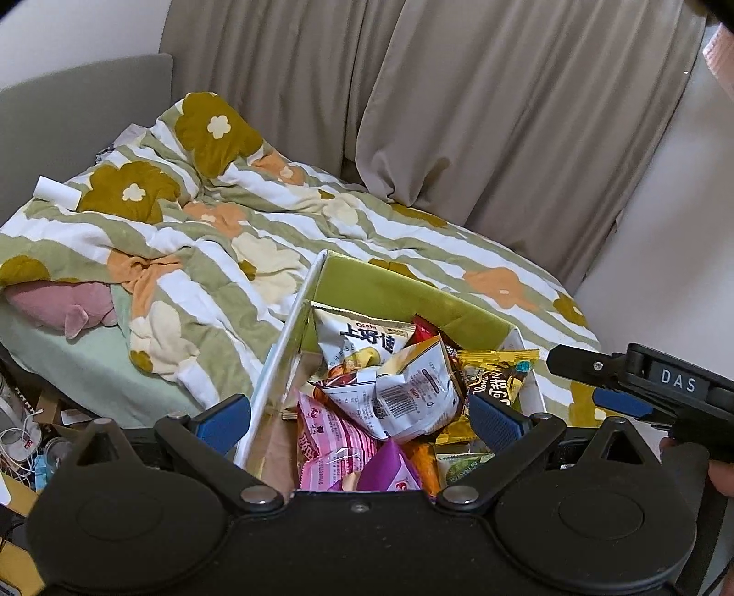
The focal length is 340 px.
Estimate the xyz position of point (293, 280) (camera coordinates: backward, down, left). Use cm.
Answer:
(-76.0, -8.2, 14.9)

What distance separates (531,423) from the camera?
94mm

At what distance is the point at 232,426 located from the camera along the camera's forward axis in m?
0.116

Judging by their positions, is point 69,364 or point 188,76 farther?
point 188,76

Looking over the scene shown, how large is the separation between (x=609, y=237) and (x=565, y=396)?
3.127 feet

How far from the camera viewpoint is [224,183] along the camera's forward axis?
0.923 m

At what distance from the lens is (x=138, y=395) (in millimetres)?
520

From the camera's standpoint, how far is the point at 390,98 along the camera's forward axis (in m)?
1.039

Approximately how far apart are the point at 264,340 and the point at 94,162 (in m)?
0.875

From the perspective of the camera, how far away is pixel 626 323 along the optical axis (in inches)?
42.26

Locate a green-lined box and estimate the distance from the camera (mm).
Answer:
(395, 294), 367 mm

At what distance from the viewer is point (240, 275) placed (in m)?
0.666

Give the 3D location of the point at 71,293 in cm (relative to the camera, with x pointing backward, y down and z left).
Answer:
(-47.7, -4.5, 54.9)

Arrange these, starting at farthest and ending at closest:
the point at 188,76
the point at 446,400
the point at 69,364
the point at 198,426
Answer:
the point at 188,76 → the point at 69,364 → the point at 446,400 → the point at 198,426

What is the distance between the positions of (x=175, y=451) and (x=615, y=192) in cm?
171.6

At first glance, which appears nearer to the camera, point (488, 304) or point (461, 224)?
point (488, 304)

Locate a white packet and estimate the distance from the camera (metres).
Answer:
[404,394], 0.257 metres

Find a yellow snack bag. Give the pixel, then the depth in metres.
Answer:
(498, 381), 0.273 metres

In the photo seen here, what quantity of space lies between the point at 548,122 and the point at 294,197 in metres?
1.056

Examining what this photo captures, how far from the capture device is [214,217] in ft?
2.799
